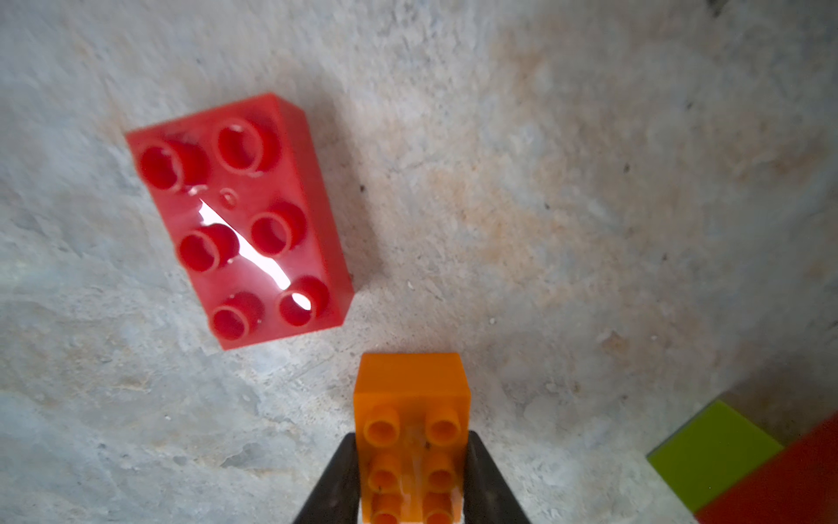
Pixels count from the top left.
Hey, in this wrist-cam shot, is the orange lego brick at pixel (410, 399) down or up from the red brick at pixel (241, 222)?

Down.

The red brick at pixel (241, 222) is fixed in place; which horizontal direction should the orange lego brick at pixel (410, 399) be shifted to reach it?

Left.

